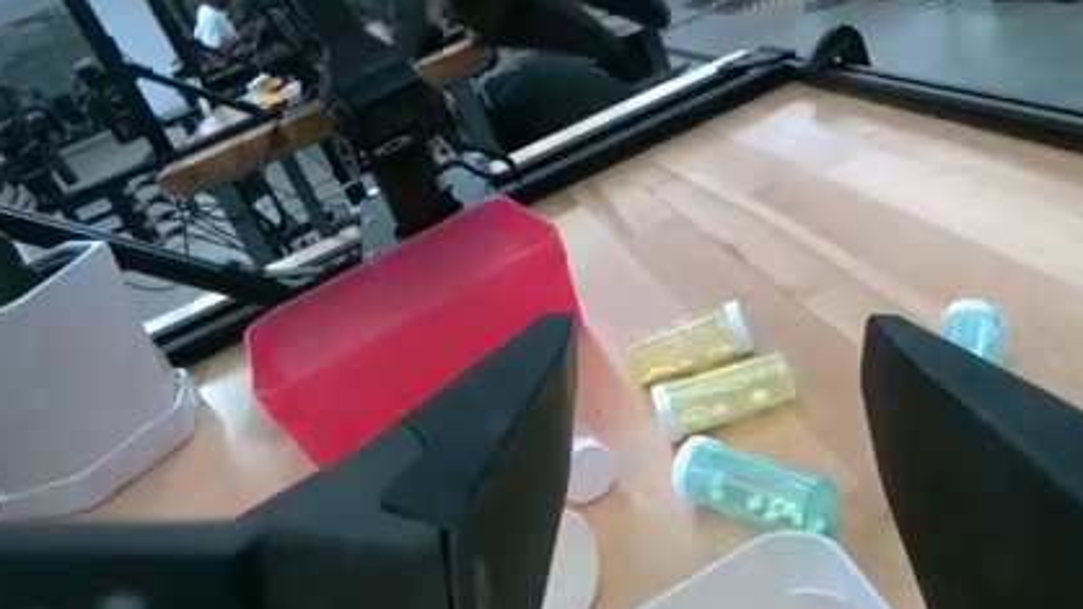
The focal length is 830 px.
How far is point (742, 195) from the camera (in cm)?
60.1
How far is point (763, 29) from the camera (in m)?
4.077
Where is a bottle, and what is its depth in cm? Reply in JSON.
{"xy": [763, 493], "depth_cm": 30.5}
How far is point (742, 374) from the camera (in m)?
0.374
